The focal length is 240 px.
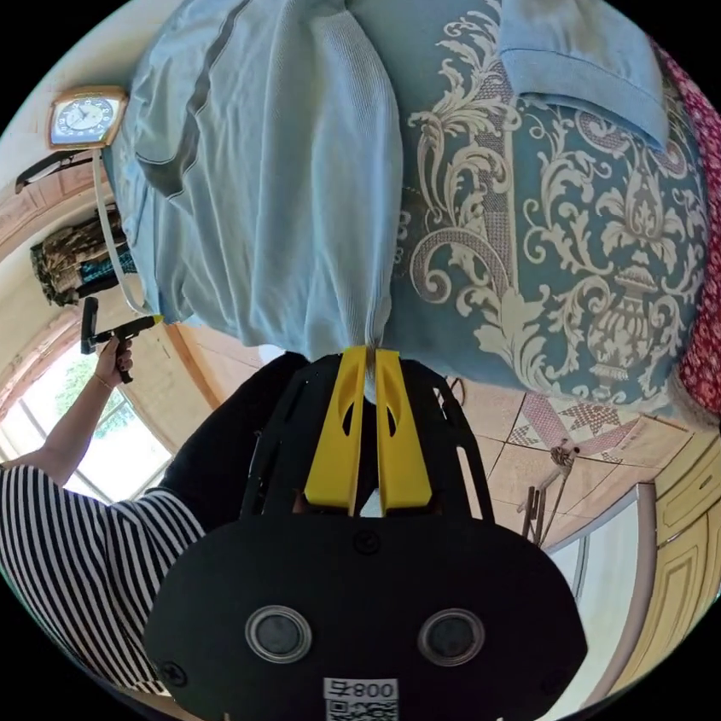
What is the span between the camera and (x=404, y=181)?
7.12 inches

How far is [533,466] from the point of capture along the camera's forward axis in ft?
3.46

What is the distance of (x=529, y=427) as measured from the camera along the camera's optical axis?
0.92 metres

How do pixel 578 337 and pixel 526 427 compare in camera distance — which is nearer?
pixel 578 337

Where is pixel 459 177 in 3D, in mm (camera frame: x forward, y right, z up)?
(155, 82, 153)

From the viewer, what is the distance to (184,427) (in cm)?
353.4

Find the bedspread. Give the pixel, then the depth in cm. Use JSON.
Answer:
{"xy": [554, 223], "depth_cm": 13.2}

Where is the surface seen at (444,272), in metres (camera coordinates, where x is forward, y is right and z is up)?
(0.208, 0.080, 0.083)

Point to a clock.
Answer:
(84, 116)

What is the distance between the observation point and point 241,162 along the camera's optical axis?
9.38 inches

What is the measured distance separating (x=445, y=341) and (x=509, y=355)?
0.07 metres

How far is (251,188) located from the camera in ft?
0.82

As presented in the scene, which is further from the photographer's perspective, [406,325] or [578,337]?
[406,325]

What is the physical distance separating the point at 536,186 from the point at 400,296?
16.8 centimetres

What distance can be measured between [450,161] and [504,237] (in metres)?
0.08

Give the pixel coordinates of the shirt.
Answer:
(280,181)

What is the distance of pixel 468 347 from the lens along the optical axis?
0.23 metres

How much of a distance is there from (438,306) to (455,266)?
4.5 centimetres

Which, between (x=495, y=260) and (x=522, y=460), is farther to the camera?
(x=522, y=460)

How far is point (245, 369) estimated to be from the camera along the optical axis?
242.9 centimetres
